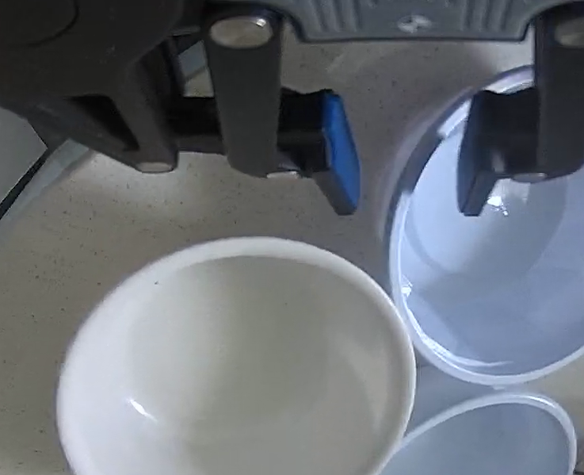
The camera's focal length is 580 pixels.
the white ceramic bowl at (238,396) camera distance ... 23.0 centimetres
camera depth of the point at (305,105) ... 9.9 centimetres
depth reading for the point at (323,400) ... 21.9 centimetres
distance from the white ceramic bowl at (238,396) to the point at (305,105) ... 15.8 centimetres
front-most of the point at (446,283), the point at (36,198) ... the point at (36,198)
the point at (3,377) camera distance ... 20.5 centimetres
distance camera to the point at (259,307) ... 22.1 centimetres
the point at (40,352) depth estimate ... 20.6 centimetres
